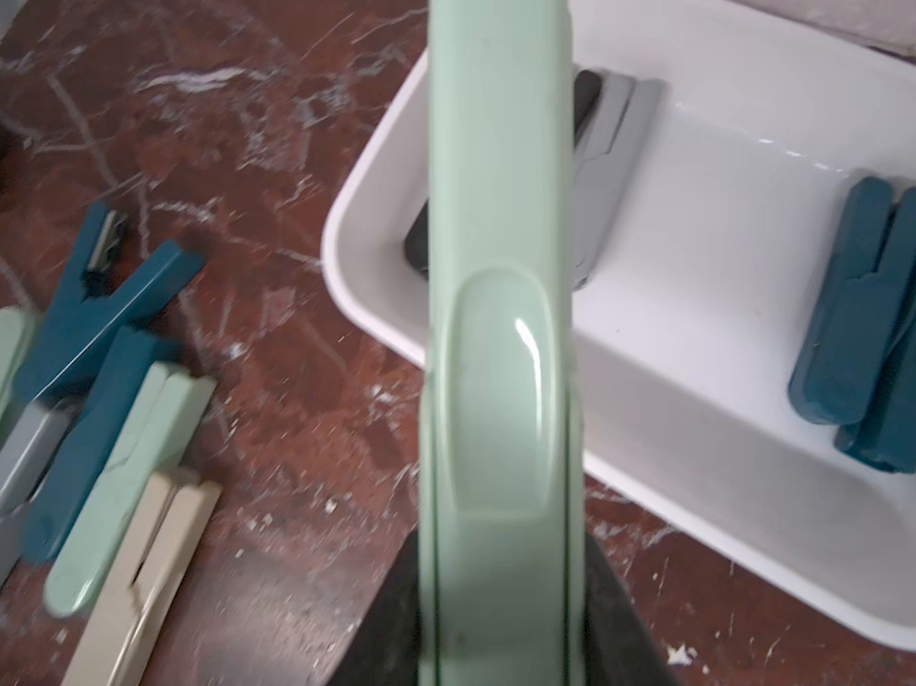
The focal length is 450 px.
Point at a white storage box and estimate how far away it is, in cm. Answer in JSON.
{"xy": [790, 112], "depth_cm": 28.2}
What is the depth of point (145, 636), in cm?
26.8
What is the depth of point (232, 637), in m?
0.28
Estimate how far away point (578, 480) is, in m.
0.07
